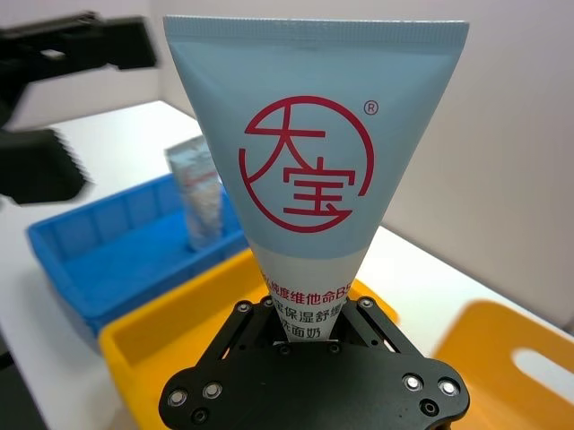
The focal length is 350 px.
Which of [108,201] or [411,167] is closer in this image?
[108,201]

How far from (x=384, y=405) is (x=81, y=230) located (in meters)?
0.48

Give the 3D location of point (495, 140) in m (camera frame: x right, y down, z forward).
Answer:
(0.251, -0.091, 0.424)

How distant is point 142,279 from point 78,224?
0.366 ft

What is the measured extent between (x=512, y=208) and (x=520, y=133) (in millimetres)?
98

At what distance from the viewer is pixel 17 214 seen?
1.751 ft

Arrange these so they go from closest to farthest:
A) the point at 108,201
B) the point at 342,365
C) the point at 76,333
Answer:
1. the point at 342,365
2. the point at 76,333
3. the point at 108,201

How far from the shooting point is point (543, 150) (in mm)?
395

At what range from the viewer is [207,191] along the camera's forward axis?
1.447 feet

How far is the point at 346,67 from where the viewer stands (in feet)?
0.25

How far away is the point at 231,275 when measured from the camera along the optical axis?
0.41 metres

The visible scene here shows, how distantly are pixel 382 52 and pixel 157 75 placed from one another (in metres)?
0.93

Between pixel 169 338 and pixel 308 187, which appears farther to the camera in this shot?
pixel 169 338

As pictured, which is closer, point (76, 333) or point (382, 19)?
point (76, 333)

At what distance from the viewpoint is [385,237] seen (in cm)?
56.7

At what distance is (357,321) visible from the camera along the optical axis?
142mm

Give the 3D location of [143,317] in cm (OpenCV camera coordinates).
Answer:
(-14.0, 9.9, 33.8)

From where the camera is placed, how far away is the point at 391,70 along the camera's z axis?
7.6 cm

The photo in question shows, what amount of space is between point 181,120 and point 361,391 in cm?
83.4

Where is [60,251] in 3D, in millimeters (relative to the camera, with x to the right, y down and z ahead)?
(-300, 48, 460)

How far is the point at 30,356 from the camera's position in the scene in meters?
0.37

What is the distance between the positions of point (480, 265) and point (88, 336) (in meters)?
0.52

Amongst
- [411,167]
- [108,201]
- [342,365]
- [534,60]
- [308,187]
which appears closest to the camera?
[308,187]
